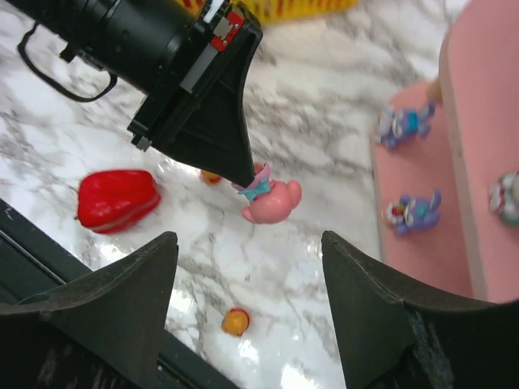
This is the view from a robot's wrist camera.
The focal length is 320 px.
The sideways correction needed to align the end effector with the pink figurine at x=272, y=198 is 1.6 cm right.
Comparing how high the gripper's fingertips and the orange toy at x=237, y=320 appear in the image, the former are higher.
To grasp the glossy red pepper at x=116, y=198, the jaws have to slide left.
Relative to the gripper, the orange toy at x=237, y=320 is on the left.
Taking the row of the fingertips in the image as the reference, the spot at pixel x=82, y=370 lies below it.
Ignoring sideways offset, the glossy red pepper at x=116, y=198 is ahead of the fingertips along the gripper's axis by 15.2 cm.
